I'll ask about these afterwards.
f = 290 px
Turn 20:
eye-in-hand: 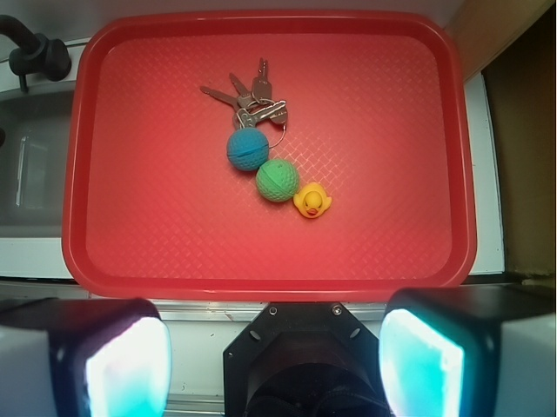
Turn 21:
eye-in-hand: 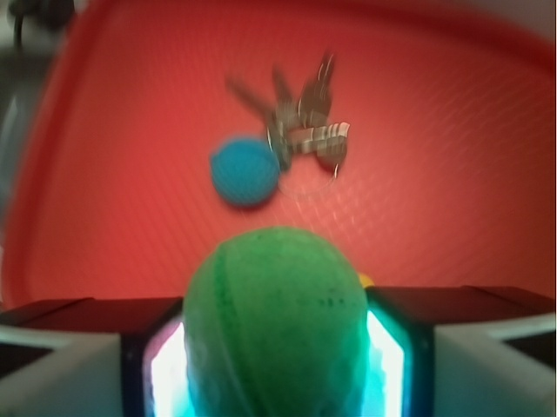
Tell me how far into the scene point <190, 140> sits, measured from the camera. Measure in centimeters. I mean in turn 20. 29.3
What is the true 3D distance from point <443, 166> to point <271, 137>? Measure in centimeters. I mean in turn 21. 10.8
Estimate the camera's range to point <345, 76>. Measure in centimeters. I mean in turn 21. 18.3
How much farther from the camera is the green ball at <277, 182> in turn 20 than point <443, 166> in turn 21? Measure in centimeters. 8.4
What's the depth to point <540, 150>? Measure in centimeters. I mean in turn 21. 16.5
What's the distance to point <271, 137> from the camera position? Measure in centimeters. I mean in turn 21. 18.5
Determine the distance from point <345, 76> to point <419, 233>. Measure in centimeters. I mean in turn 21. 10.9
